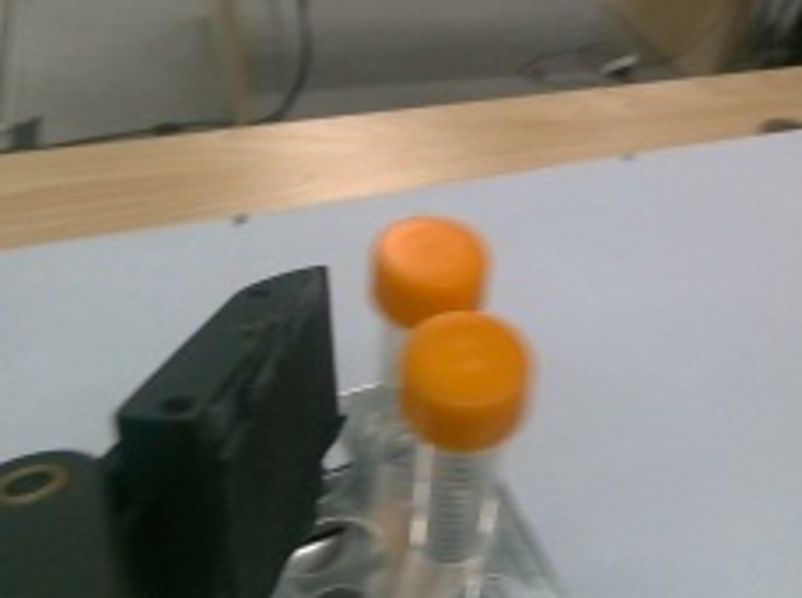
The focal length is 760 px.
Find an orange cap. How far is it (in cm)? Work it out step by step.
Pixel: (464, 386)
Edge pixels: (464, 312), (464, 449)
Size in pixels = 449 - 312 = 137 px
True size: about 2.1 cm
Depth = focal length * true size / size in pixels = 760 * 2.1 / 137 = 11.6 cm
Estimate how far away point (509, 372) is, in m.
0.116
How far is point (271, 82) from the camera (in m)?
1.600
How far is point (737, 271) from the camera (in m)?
0.349
